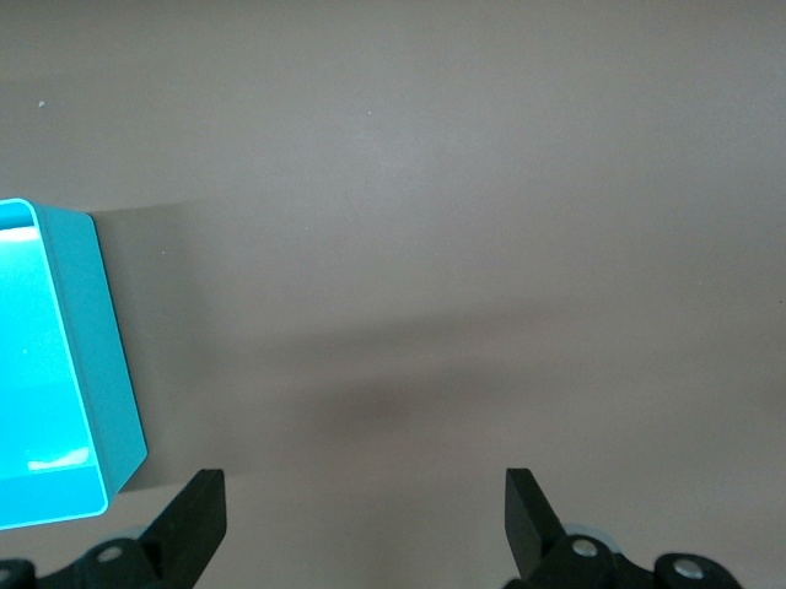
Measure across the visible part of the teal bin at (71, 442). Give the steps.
Actual size ≈ 32.5 cm
Edges: (73, 211), (73, 518)
Size in pixels = 518 − 211 = 307 px
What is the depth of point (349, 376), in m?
0.569
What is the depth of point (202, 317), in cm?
55.6
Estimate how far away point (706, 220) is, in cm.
54.5
